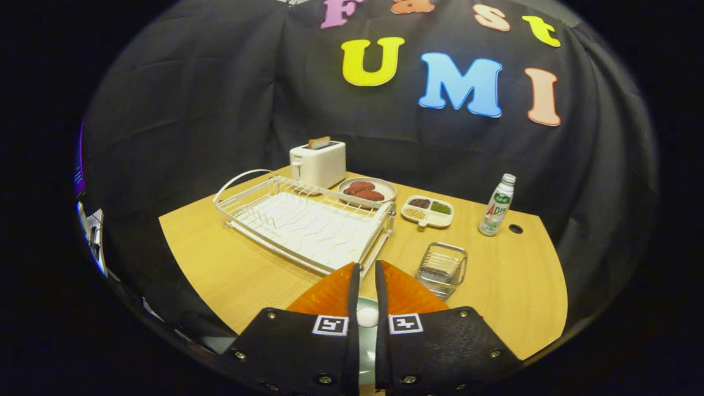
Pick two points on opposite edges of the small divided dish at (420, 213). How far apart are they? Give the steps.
True size ≈ 15.7 cm
Edges: (402, 206), (452, 218)
Size in the image = √((452 - 402)² + (218 - 206)²) = 51 px
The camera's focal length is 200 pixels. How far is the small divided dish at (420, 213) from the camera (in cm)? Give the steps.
Distance = focal length × true size / size in the image = 200 × 15.7 / 51 = 61.6 cm
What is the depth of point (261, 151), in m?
1.024
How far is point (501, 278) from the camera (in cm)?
32.2
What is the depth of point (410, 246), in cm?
44.8
